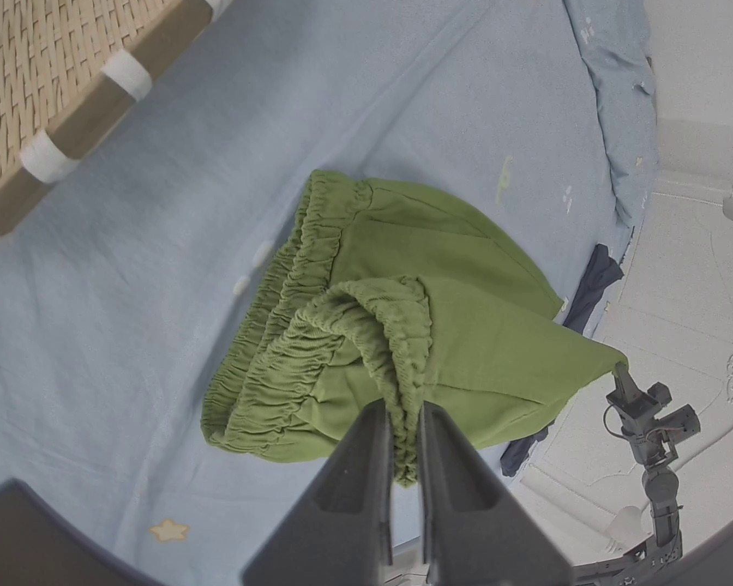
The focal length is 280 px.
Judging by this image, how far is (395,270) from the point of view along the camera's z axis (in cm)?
19.0

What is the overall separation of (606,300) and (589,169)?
26.30 inches

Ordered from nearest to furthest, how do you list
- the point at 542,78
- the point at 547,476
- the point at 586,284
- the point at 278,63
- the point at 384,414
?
the point at 384,414, the point at 278,63, the point at 542,78, the point at 586,284, the point at 547,476

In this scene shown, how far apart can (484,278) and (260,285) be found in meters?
0.204

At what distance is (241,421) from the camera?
145 millimetres

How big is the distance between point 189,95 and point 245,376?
14.7 centimetres

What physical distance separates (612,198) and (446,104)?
68.6cm

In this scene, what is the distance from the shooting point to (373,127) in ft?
0.504

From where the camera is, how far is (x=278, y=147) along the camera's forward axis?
0.431ft

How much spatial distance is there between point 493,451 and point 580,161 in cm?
59.6

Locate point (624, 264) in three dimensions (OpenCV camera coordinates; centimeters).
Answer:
(99.8, -8.3, 82.7)

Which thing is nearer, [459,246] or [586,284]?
[459,246]

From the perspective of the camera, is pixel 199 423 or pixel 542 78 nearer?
pixel 199 423

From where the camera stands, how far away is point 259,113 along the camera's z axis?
0.393 feet

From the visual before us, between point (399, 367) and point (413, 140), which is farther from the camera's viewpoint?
point (413, 140)

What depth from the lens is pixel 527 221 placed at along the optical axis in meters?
0.296

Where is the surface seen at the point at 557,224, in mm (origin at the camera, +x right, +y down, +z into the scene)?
(281, -97, 351)

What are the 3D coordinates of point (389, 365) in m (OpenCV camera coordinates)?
(0.007, 0.024, 0.093)

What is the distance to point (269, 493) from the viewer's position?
0.215 m

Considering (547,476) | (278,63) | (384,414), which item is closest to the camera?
(384,414)

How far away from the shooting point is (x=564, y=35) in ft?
0.754

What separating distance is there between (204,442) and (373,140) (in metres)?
0.223

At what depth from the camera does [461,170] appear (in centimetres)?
20.9
